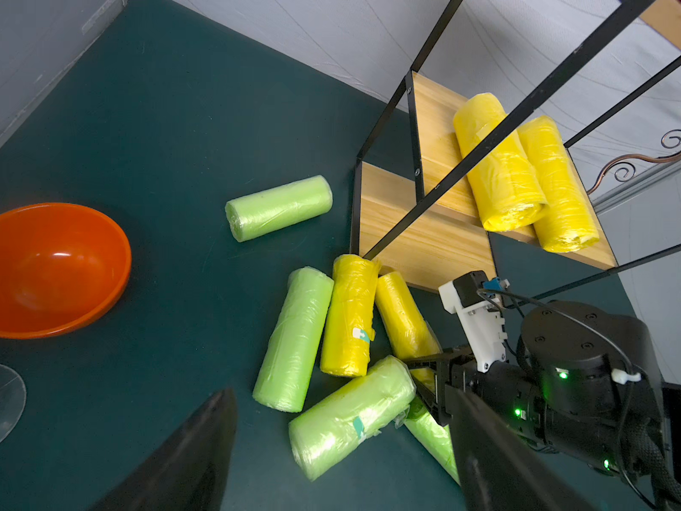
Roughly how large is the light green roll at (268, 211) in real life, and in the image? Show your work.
Actual size: about 14.0 cm
Edges: (229, 223), (331, 193)
Size in the image = sqrt((331 - 229)^2 + (223 - 193)^2) = 106 px
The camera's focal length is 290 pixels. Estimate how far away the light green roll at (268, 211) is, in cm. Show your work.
Depth = focal length * actual size / size in the image = 290 * 14.0 / 106 = 38.3 cm
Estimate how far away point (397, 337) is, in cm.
34.9
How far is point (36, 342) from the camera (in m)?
0.253
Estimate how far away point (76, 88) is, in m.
0.368
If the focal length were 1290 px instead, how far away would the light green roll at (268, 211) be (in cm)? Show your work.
Depth = focal length * actual size / size in the image = 1290 * 14.0 / 106 = 170.4 cm
